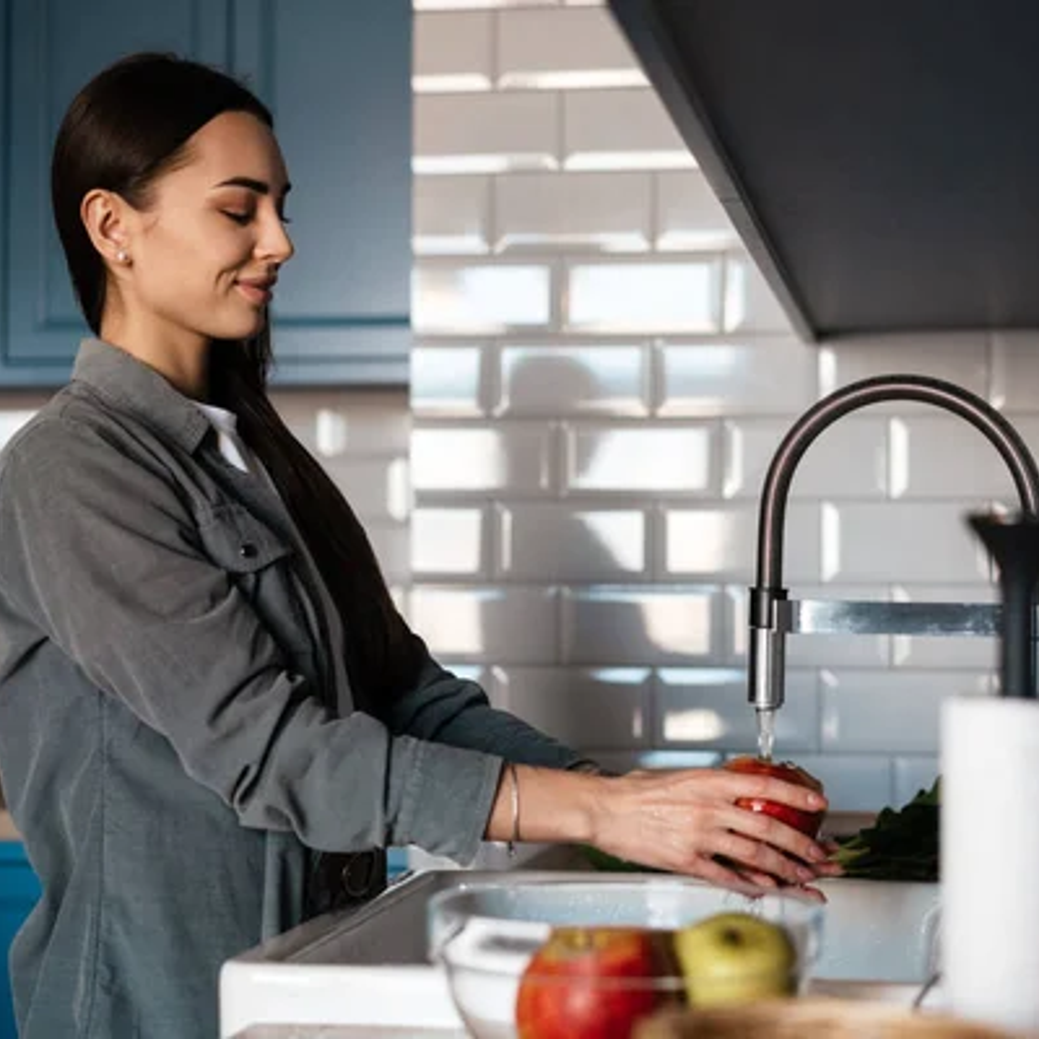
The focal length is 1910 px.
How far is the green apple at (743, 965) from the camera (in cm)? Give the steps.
Edge pixels: (677, 960), (797, 960)
True size ≈ 4.6 cm
Apparent size = 797 - 677 = 120 px
Distance = focal length · true size / apparent size = 1910 · 4.6 / 120 = 73.2 cm
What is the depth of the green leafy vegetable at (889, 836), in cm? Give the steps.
Edge pixels: (932, 783), (932, 882)
True size ≈ 7.5 cm
Apparent size = 882 - 783 = 99 px
Distance = focal length · true size / apparent size = 1910 · 7.5 / 99 = 144.7 cm
